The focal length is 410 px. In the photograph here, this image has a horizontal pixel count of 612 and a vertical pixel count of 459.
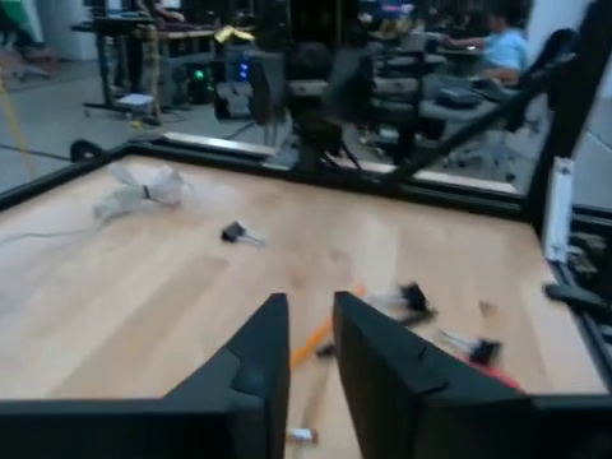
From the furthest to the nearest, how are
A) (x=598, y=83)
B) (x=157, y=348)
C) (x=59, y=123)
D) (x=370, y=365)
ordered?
(x=59, y=123)
(x=598, y=83)
(x=157, y=348)
(x=370, y=365)

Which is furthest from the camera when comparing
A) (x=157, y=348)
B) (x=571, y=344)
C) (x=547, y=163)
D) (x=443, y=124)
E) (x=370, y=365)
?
(x=443, y=124)

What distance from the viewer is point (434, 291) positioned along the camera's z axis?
473 millimetres

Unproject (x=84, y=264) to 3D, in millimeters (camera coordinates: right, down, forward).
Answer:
(-254, 40, 451)

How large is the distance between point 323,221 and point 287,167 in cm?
17.4

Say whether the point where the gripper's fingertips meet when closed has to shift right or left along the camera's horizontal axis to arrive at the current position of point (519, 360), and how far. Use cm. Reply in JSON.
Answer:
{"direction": "right", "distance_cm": 19.2}

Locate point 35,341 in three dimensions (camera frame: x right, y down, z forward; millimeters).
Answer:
(-239, 99, 341)

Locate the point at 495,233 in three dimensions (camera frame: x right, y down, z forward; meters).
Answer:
(0.270, 0.007, 0.619)

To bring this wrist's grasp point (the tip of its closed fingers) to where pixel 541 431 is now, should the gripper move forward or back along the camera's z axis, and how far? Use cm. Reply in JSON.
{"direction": "back", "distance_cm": 7.3}

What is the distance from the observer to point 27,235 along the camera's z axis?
495 mm

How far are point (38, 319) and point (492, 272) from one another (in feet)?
1.652

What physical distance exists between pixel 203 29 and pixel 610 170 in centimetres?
447.5

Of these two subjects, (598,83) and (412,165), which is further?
(412,165)

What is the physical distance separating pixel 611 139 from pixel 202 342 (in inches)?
215.23

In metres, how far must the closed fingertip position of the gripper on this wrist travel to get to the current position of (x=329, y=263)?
0.397

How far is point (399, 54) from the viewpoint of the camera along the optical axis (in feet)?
1.183

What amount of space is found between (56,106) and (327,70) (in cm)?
518.9

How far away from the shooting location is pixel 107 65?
4.220 metres

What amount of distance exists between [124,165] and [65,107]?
4.593 meters

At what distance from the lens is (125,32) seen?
405.3 centimetres

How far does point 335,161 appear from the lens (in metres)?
0.760

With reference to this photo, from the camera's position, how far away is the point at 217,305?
0.411 metres

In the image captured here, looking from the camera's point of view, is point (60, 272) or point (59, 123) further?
point (59, 123)

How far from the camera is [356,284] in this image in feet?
1.537

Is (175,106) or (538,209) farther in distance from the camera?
(175,106)

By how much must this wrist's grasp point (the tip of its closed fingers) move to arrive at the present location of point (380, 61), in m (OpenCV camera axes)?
(0.062, -0.162, 0.247)

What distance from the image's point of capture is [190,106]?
4881 millimetres
